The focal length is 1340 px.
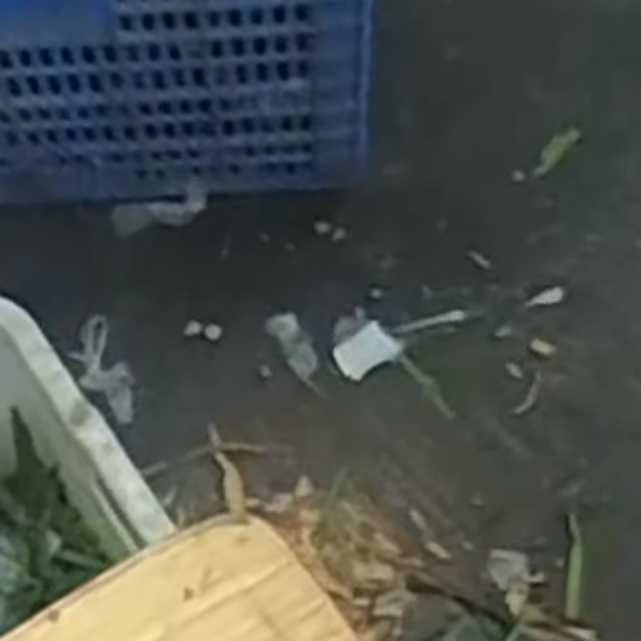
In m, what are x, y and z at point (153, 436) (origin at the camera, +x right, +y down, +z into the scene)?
(-0.158, 0.109, 1.263)

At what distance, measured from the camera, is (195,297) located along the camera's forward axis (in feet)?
4.330

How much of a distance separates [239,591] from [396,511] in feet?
2.636

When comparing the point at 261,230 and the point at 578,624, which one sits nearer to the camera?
the point at 578,624

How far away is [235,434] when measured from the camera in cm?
124.9

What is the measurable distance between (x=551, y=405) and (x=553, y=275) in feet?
0.502

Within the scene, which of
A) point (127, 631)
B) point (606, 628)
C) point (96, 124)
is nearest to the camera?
point (127, 631)

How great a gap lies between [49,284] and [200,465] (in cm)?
24.6

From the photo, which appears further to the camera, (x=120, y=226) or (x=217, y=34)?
(x=120, y=226)

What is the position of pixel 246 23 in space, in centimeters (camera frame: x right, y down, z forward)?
(-6.5, -26.1, 116.3)

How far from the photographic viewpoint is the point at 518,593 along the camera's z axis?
1.170 meters

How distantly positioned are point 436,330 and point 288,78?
28.1 cm

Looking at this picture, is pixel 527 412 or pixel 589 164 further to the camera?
pixel 589 164

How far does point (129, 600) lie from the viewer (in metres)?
0.411

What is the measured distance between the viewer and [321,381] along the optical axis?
4.200ft

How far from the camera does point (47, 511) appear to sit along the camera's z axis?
1112 mm

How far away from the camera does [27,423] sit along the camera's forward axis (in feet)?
3.629

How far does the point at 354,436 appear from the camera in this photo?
123.5cm

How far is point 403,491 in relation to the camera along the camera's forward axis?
120.7 cm

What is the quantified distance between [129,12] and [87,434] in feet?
1.336

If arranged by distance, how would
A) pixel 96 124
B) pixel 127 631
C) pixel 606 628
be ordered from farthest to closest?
pixel 96 124, pixel 606 628, pixel 127 631

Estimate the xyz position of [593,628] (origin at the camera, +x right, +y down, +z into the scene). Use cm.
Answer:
(22.9, 25.9, 115.4)

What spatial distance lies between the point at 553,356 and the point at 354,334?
18.8 cm
